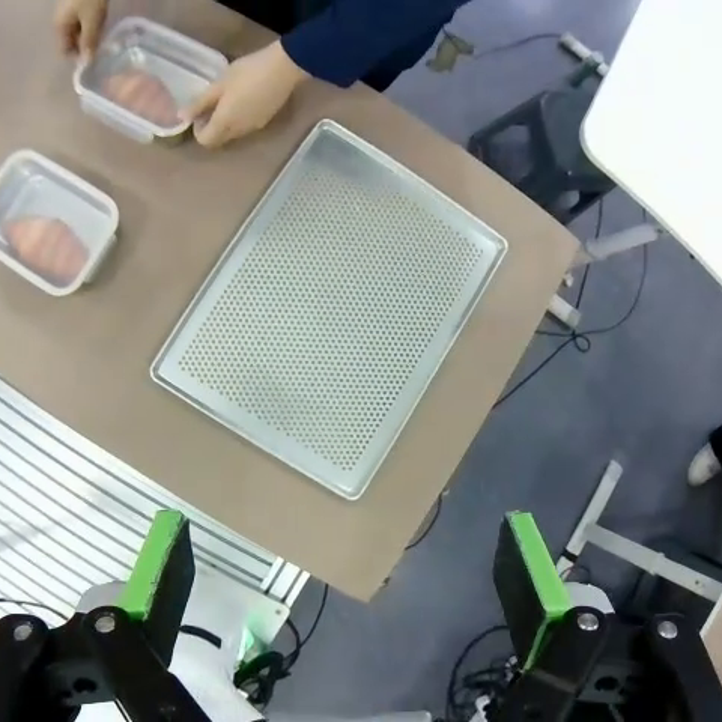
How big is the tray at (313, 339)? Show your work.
Physical size ≈ 40.6 cm
Edges: (250, 440), (415, 176)
Apparent size = √((415 − 250)² + (440 − 176)²) = 311 px
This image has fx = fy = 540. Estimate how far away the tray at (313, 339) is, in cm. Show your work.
Depth = focal length × physical size ÷ apparent size = 540 × 40.6 ÷ 311 = 70.5 cm
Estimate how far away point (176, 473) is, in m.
0.653
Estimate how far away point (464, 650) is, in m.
1.672
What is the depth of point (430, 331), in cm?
69.9
